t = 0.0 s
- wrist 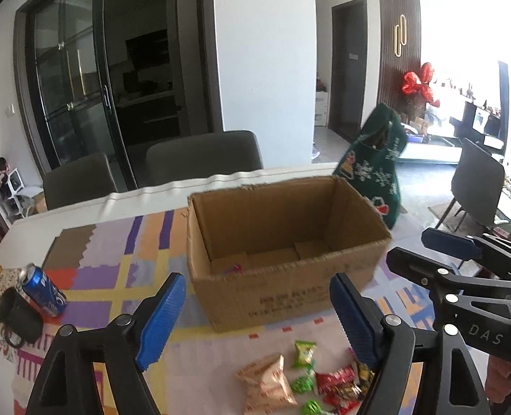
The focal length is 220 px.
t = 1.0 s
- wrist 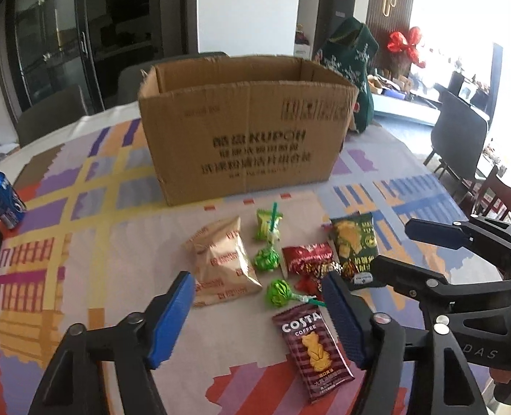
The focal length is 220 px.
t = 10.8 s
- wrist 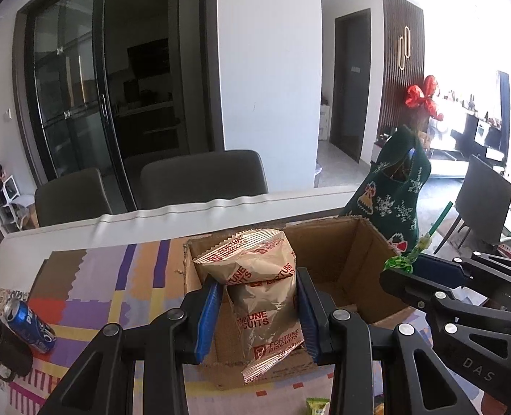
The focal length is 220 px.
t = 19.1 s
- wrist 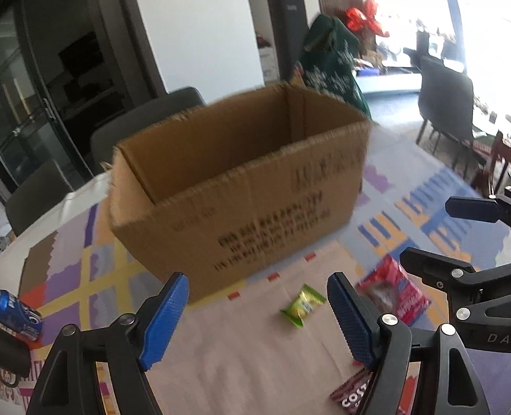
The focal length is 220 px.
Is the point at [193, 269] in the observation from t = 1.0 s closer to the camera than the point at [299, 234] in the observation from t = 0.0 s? Yep
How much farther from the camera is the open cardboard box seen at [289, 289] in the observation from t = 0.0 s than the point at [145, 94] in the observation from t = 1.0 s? 0.049 meters
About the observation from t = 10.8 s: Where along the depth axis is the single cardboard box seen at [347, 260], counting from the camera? Roughly 0.318 meters
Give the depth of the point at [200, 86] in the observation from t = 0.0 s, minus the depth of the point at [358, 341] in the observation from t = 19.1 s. 1.204 meters
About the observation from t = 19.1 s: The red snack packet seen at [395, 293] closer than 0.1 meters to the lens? Nope
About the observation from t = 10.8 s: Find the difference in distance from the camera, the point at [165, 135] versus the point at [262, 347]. Roughly 2.866 meters
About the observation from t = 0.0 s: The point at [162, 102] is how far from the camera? Roughly 2.780 meters
